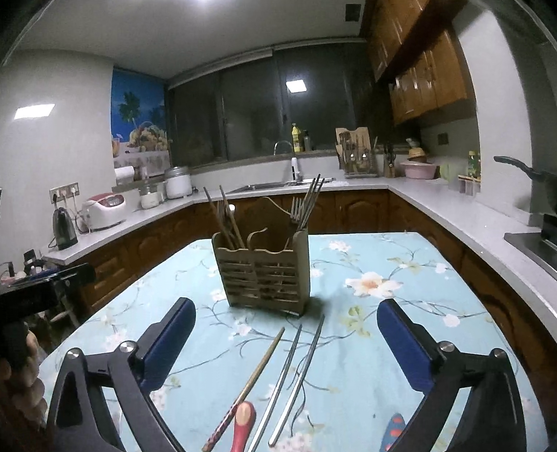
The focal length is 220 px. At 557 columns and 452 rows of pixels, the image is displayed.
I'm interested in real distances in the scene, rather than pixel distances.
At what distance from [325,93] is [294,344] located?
2157mm

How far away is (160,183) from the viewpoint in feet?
6.285

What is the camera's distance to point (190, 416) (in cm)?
16.9

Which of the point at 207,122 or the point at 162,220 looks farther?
the point at 207,122

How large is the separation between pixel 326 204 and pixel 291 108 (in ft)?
3.758

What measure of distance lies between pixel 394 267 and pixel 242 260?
32.2 cm

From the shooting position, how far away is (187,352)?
27.7 cm

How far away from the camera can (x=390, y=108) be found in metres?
1.702

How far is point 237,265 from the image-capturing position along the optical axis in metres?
0.358

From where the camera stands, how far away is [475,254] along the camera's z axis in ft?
1.269

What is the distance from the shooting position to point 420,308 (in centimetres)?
29.5

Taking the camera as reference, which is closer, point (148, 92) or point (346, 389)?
point (346, 389)

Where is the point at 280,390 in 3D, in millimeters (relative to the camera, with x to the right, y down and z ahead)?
(1, 190, 208)

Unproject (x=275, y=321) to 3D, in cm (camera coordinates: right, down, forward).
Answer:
(-0.5, 15.2, 33.4)

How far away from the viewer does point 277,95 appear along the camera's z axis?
6.403ft

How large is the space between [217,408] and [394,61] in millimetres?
1833

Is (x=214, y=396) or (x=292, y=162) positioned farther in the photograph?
(x=292, y=162)
